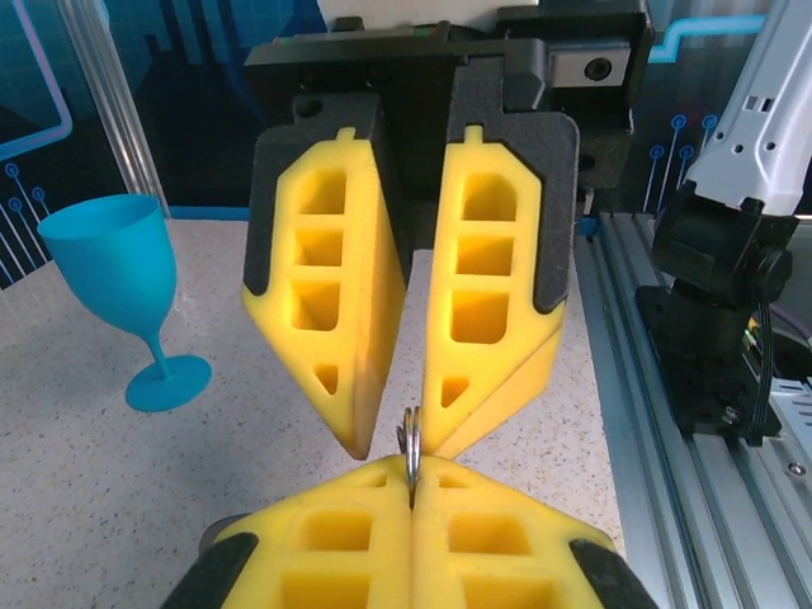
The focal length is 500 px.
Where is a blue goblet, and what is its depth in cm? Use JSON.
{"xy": [108, 244], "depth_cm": 33.4}
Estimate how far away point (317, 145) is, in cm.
10.4
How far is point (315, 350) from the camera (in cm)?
9.6
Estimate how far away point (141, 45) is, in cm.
70.7
